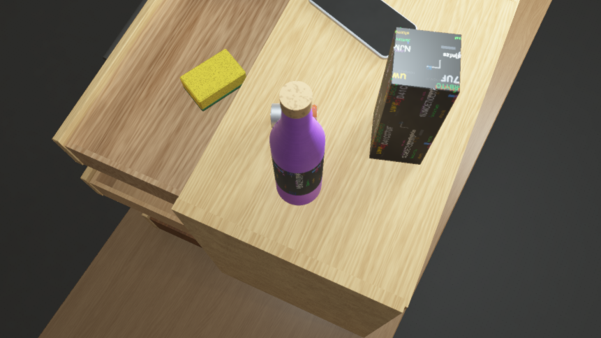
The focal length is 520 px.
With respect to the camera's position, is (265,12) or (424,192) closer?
(424,192)

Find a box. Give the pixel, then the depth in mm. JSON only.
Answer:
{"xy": [415, 93], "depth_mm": 527}

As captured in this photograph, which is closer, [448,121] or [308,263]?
[308,263]

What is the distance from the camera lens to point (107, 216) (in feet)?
6.605

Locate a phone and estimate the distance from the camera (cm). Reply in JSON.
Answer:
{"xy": [363, 19], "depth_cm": 76.8}

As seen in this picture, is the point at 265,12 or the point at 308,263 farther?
the point at 265,12

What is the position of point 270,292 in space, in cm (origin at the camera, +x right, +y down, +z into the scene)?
(-5.9, 24.6, 103.0)

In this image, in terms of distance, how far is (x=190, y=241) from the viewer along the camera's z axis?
1.076m

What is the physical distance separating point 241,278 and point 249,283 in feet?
0.078

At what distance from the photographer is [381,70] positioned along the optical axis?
2.443 feet

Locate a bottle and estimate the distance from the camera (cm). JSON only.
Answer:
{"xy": [297, 146], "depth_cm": 52.1}

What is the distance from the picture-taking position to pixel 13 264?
194.8 centimetres

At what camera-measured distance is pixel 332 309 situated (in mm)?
851

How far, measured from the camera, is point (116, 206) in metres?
2.029

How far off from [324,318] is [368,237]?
0.425m

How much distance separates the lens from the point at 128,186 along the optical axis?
1016 mm

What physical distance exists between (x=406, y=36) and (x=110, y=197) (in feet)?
2.254

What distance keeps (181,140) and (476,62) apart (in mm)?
459

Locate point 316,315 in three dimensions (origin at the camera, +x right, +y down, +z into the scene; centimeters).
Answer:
(3.2, 29.1, 103.1)

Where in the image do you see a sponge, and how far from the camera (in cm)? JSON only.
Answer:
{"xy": [213, 79], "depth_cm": 82.2}

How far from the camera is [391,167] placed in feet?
2.262
